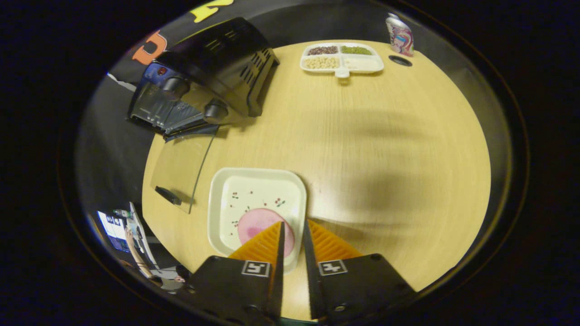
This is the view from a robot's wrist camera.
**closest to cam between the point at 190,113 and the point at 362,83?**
The point at 362,83

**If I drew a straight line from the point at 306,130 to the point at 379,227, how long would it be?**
0.170 m

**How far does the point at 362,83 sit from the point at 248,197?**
0.271 m

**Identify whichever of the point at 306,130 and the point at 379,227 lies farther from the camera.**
The point at 306,130

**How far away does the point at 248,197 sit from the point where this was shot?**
0.192 m

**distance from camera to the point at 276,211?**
0.174 m

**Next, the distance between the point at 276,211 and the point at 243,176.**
0.075 m

